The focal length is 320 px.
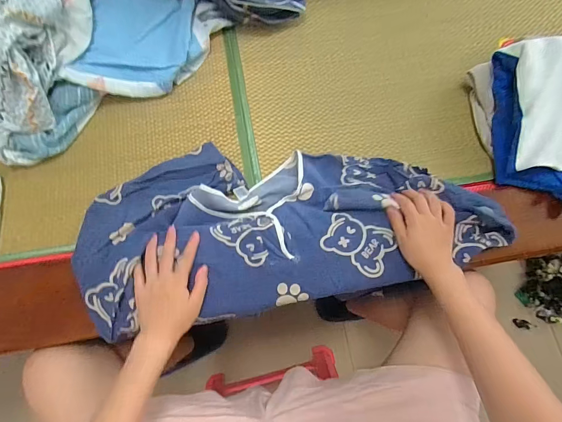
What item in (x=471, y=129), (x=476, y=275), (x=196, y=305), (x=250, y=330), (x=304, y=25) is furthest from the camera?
(x=250, y=330)

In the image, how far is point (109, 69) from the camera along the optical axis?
0.569 meters

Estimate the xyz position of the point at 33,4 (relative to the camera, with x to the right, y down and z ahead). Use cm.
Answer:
(-38.1, -31.7, 49.2)

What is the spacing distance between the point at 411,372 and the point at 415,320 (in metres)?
0.104

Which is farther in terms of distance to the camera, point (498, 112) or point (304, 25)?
point (304, 25)

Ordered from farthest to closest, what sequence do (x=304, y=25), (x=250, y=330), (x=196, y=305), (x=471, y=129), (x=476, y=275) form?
(x=250, y=330) > (x=304, y=25) > (x=471, y=129) > (x=476, y=275) > (x=196, y=305)

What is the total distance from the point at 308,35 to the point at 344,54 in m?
0.082

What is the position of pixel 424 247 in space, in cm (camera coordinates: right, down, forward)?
(20.7, 5.3, 46.2)

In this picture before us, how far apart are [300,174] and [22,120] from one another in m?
0.454

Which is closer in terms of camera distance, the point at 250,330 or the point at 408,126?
the point at 408,126

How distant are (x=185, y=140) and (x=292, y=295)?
0.337 m

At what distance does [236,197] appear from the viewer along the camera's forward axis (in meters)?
0.538

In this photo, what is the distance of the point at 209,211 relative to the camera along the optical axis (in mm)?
509

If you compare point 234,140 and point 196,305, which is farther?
point 234,140

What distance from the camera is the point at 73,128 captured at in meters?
0.564

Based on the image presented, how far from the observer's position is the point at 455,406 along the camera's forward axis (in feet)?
1.314

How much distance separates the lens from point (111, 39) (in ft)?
1.936

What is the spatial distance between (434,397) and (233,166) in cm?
44.6

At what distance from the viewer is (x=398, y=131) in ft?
1.941

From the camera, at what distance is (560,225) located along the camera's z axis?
548mm

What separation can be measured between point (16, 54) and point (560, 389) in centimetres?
142.2

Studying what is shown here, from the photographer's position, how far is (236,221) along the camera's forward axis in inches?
19.95

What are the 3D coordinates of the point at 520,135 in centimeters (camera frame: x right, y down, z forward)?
(37.7, -12.0, 50.3)
